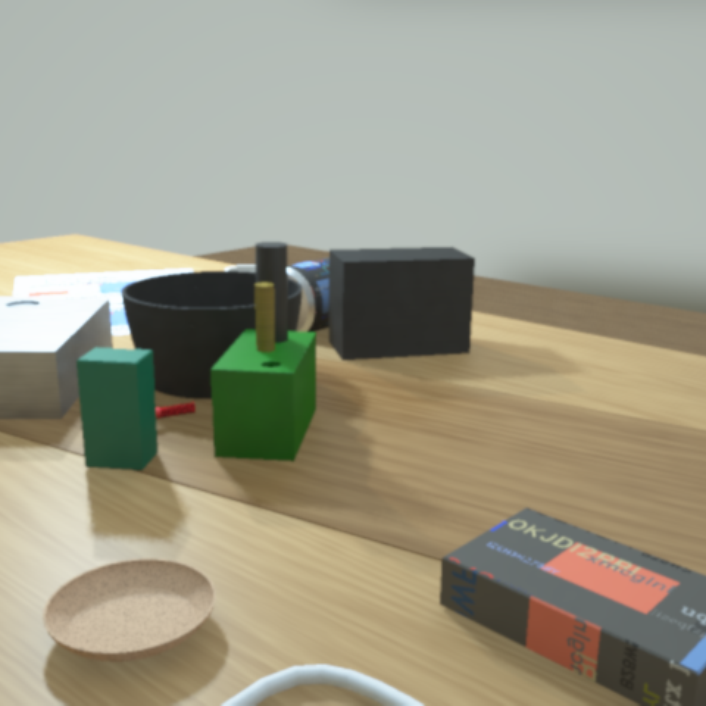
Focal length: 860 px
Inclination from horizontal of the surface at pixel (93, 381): 90°
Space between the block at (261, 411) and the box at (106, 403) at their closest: 3.6 cm
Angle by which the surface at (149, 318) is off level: 83°
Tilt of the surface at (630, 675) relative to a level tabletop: 90°
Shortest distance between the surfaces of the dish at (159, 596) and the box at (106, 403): 12.4 cm
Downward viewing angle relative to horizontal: 17°
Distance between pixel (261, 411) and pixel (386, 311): 23.7 cm
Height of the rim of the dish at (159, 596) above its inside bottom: 1.0 cm
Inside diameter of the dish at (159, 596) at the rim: 6.7 cm
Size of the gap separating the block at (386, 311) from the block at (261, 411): 12.4 cm
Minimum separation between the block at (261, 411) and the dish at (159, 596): 14.2 cm
